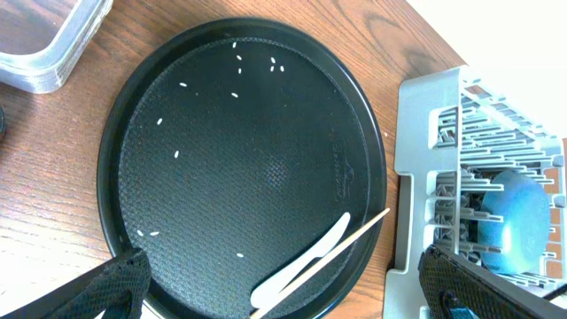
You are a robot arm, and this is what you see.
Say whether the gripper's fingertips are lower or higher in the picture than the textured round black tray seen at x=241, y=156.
lower

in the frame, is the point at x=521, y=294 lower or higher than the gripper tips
lower

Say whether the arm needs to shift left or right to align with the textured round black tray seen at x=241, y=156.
left

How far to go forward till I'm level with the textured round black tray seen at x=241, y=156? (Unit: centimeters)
22 centimeters

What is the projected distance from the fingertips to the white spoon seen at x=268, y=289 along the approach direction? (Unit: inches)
6 inches

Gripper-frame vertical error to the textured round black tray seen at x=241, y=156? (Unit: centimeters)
down by 6 centimeters

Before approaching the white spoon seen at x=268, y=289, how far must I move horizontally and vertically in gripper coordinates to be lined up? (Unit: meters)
left by 0.02 meters and down by 0.20 meters

